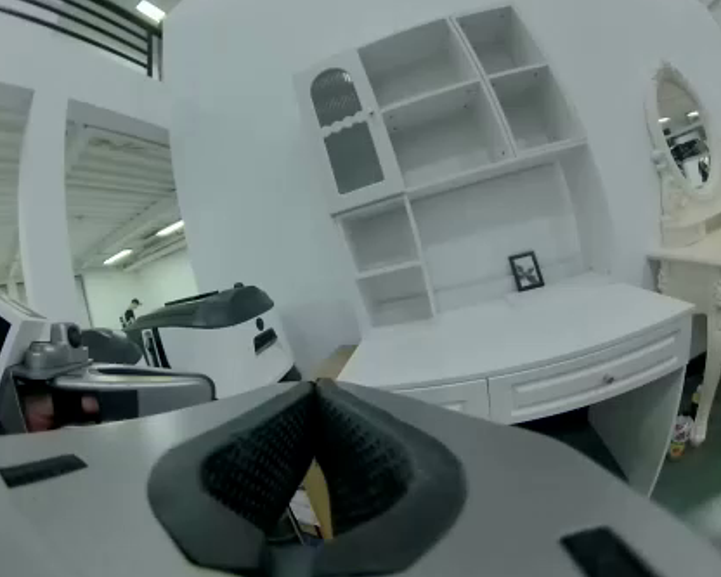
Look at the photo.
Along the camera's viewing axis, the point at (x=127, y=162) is 188.7 cm out.
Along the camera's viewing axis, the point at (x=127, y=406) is 13.2 cm out.
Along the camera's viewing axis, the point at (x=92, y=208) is 241.8 cm out.
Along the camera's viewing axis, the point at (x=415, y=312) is 124.3 cm out.
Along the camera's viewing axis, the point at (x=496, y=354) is 69.2 cm out.
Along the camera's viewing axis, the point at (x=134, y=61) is 142.3 cm out.
